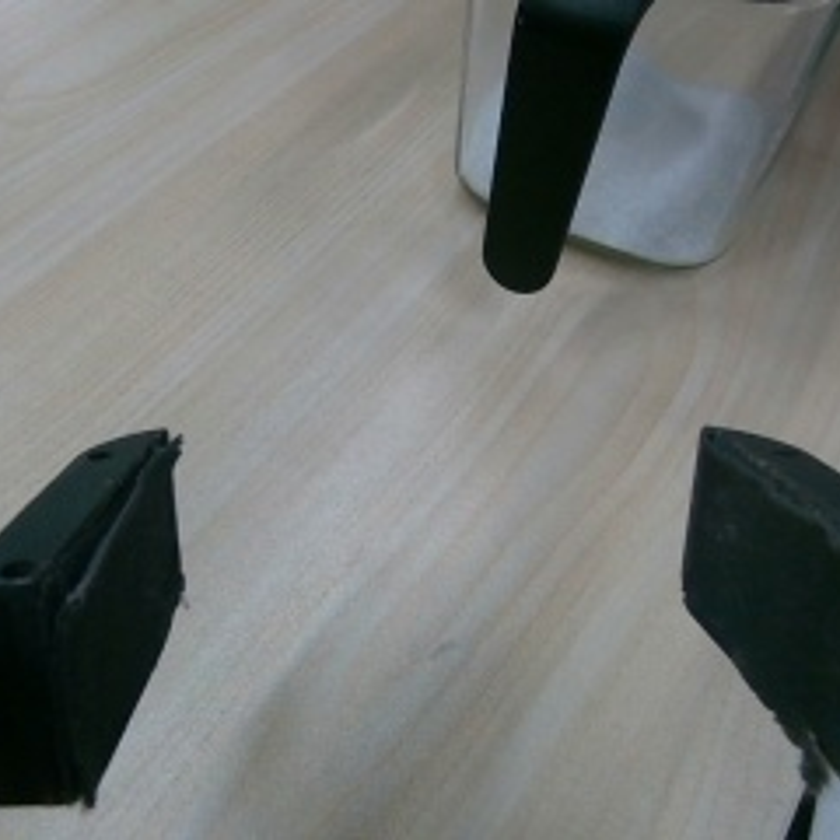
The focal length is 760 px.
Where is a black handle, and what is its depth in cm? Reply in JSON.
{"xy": [551, 106], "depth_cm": 12.9}
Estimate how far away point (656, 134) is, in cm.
15.6
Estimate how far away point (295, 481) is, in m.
0.16
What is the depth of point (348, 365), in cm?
17.4
